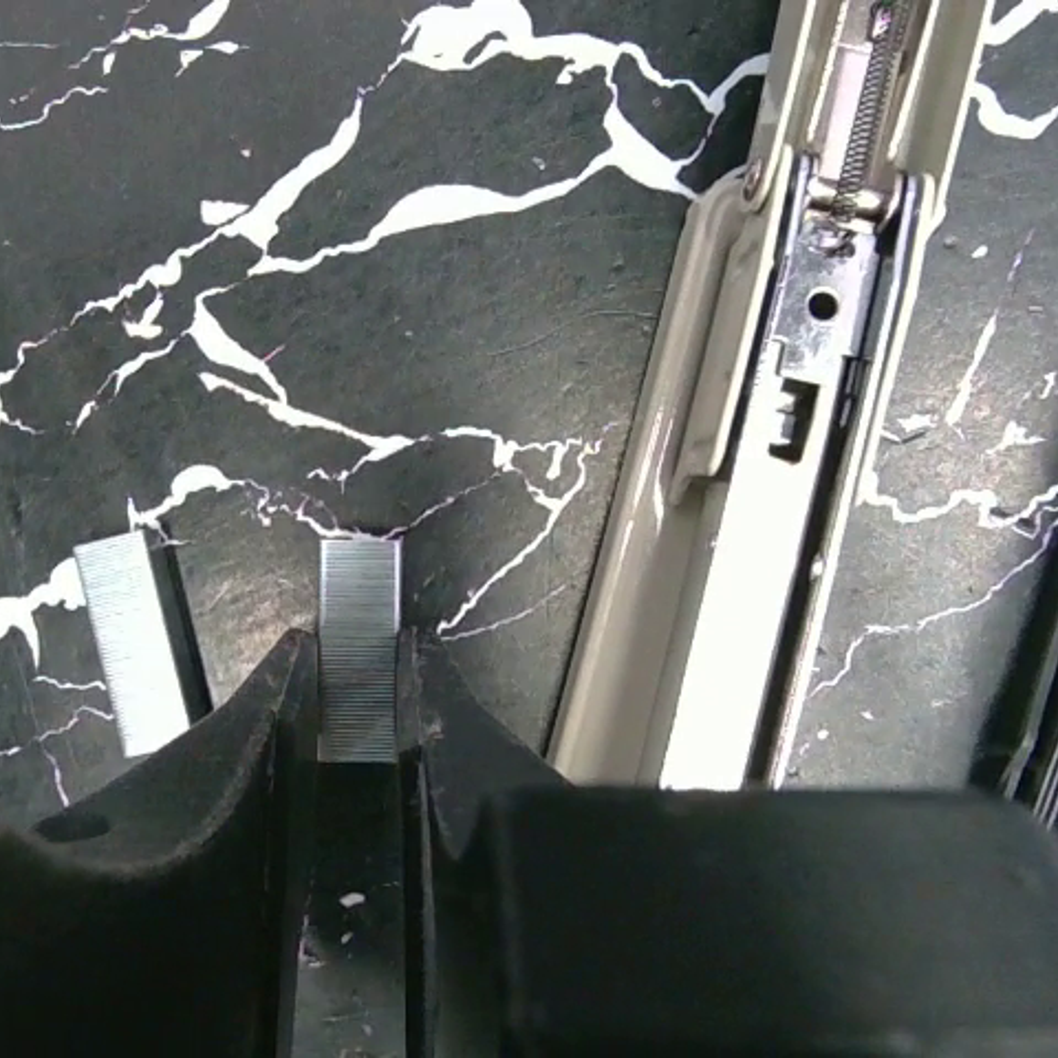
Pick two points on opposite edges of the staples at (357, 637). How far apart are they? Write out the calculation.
Real size ≈ 3.6 cm
Edge pixels: (353, 760), (361, 535)
Size in the image = sqrt((361 - 353)^2 + (760 - 535)^2) = 225 px
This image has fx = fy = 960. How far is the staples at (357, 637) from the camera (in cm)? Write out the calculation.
Distance from the camera = focal length * real size / size in the image = 960 * 3.6 / 225 = 15.4 cm
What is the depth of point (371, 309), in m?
0.157
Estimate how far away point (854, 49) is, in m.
0.130
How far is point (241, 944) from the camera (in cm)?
7.8
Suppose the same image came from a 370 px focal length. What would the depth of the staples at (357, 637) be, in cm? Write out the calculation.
Distance from the camera = focal length * real size / size in the image = 370 * 3.6 / 225 = 5.9 cm
